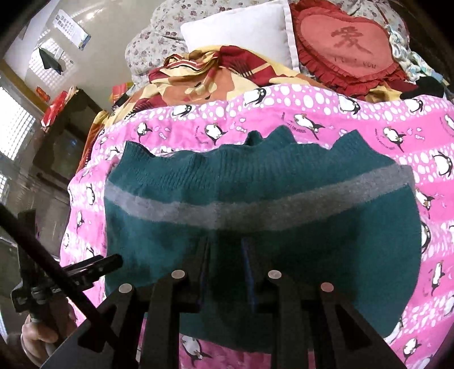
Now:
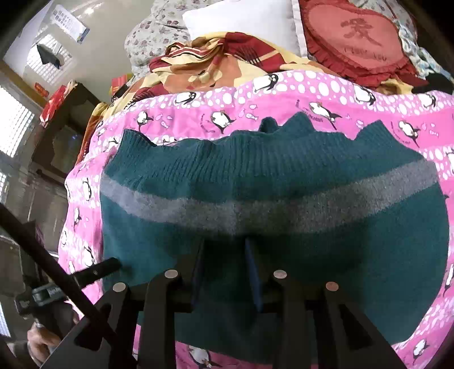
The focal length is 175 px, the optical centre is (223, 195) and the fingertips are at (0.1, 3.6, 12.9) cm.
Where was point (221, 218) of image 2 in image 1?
[205, 216]
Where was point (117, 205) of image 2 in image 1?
[119, 209]
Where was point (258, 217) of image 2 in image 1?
[235, 215]
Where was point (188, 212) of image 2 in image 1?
[179, 213]
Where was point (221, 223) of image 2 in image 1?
[205, 220]
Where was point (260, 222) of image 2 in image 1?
[237, 219]
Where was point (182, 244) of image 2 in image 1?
[176, 239]
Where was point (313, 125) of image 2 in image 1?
[295, 137]
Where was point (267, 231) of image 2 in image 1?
[241, 228]
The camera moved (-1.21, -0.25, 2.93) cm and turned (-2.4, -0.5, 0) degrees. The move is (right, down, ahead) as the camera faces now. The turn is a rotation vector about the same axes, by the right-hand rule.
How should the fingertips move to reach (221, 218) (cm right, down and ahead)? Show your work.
Match in image 1: (205, 216)
Lens distortion: too large to triangulate
Estimated depth ≈ 11.9 cm
Right of the camera = (x - centre x) × depth / focal length = (221 - 223) × 11.9 / 175 = -0.1 cm
Down from the camera = (y - centre y) × depth / focal length = (218 - 195) × 11.9 / 175 = 1.6 cm
From the fingertips = (right, down, depth) - fingertips = (-0.1, 1.6, 11.9) - (0.1, 3.6, 12.9) = (-0.2, -2.0, -1.0) cm
Is that point where the fingertips would close? no
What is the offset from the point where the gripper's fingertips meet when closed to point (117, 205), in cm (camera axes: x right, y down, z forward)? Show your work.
Match in image 1: (119, 209)
Lens distortion: too large to triangulate
Estimated depth ≈ 17.6 cm
Right of the camera ≈ -12.4 cm
Down from the camera ≈ 1.2 cm
From the fingertips = (right, down, depth) - fingertips = (-12.4, 1.2, 17.6) - (0.1, 3.6, 12.9) = (-12.5, -2.4, 4.7) cm
Is that point where the fingertips would close? no
